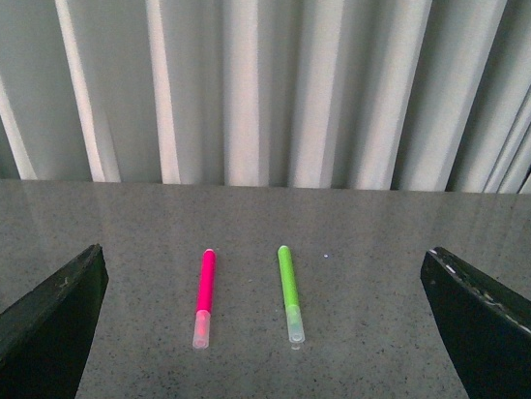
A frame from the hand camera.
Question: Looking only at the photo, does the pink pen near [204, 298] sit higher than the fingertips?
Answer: No.

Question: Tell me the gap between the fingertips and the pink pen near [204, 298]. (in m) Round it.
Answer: 0.34m.

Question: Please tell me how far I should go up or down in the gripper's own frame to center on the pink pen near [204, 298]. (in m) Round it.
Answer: 0.26m down.

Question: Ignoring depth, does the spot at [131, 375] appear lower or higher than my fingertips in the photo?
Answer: Lower.

